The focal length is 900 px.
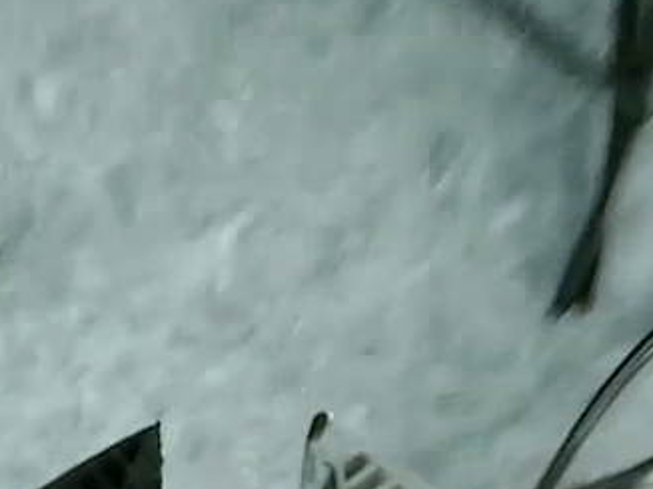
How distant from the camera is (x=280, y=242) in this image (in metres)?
0.17

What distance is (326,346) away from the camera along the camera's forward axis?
0.18 meters

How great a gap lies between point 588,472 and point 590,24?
0.317 feet

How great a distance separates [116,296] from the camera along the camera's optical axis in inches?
6.64

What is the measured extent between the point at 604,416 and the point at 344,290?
0.214ft

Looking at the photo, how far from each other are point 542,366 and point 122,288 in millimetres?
87

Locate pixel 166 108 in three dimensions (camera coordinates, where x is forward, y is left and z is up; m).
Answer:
(0.156, 0.028, 0.023)

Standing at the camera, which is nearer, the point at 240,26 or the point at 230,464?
the point at 240,26

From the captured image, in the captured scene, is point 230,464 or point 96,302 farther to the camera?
point 230,464

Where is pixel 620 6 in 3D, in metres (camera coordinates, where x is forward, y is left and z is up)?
(0.157, -0.046, 0.038)

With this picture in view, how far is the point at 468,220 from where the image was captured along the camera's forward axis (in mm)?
174

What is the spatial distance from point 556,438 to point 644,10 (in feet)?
0.29

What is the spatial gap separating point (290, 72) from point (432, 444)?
3.39 inches

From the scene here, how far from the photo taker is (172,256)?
167 mm

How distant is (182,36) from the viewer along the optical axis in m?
0.15

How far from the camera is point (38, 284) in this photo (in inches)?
6.50

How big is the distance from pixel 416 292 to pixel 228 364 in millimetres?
39

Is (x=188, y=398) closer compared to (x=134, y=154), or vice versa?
(x=134, y=154)

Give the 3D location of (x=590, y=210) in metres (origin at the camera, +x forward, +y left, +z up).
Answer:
(0.175, -0.048, 0.006)

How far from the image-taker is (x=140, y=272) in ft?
0.55

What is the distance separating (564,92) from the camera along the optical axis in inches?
6.55
